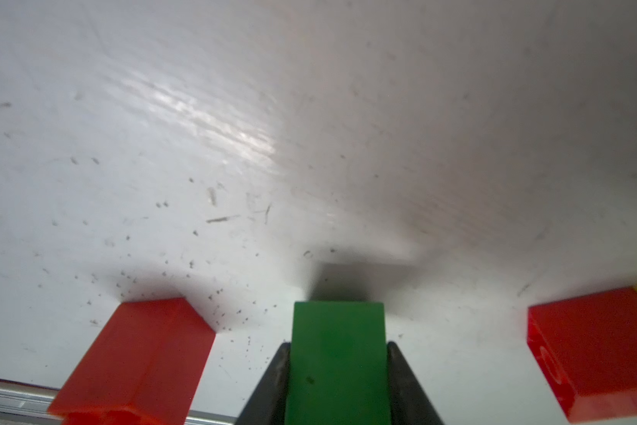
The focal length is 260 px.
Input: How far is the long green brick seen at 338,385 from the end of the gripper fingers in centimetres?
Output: 1.4 cm
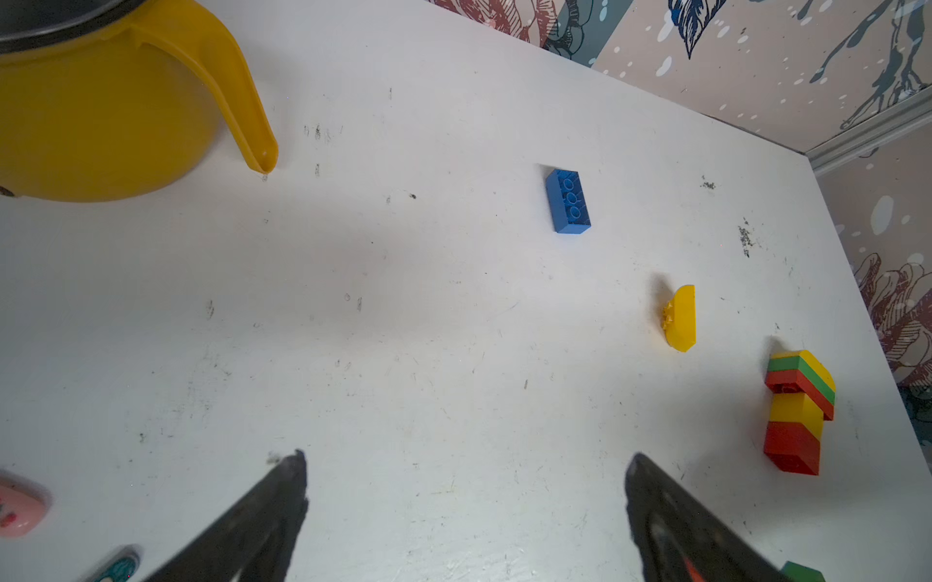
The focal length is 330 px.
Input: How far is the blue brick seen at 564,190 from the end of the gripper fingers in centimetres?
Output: 31.9 cm
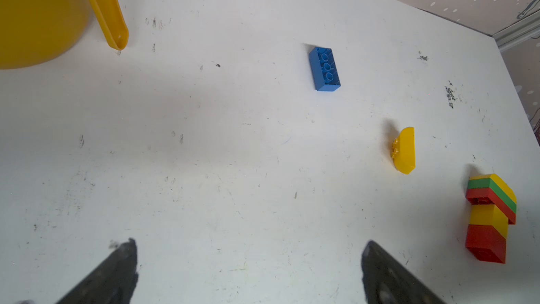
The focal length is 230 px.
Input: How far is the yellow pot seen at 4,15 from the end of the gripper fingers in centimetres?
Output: 23.9 cm
